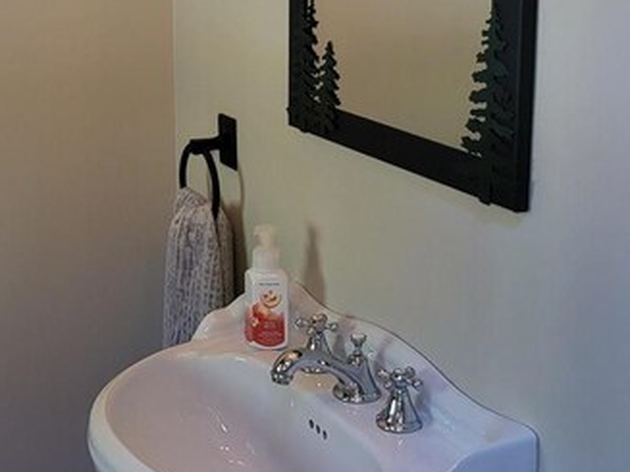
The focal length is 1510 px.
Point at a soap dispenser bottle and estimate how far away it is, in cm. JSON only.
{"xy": [266, 293], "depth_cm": 203.4}
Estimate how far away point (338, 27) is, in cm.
199.1
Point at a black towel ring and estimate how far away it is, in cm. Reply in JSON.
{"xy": [209, 157], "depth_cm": 233.8}
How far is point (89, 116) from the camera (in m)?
2.443
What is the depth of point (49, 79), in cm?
240.4
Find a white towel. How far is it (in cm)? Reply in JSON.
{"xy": [195, 266], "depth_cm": 232.7}
